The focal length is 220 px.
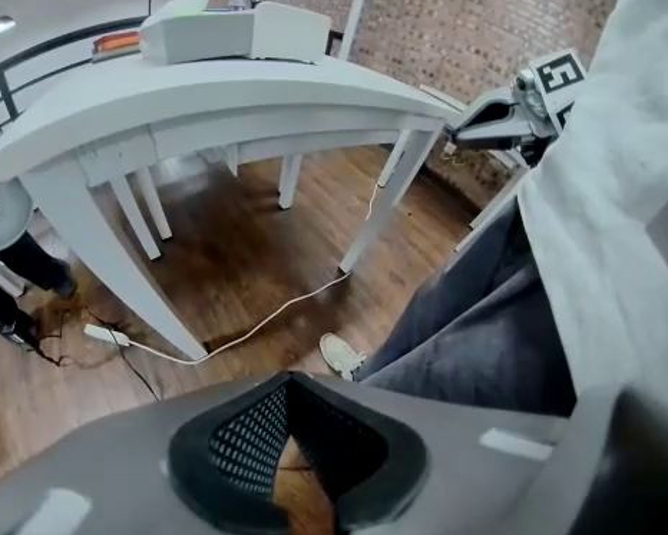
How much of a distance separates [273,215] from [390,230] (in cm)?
70.3

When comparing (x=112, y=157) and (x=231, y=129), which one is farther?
(x=231, y=129)

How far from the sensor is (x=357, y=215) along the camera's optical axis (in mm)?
1311

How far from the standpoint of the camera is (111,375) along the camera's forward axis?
45.6 centimetres

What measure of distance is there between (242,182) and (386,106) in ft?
3.73

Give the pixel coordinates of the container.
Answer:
[230, 33]

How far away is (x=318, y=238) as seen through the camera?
3.635 feet

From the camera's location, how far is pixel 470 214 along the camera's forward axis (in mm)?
1873

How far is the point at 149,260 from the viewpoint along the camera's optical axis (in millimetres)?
731

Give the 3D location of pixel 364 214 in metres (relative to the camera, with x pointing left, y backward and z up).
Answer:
(-0.196, -1.342, 0.328)

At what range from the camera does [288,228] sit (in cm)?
108.2

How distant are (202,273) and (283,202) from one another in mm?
584

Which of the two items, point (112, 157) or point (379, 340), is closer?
point (112, 157)

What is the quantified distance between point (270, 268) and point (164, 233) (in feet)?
1.72

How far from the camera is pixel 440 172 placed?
6.423ft

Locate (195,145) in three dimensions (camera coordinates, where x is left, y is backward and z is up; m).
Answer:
(0.125, -0.160, 0.117)

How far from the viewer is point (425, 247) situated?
1345 millimetres

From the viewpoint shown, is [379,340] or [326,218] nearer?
[379,340]
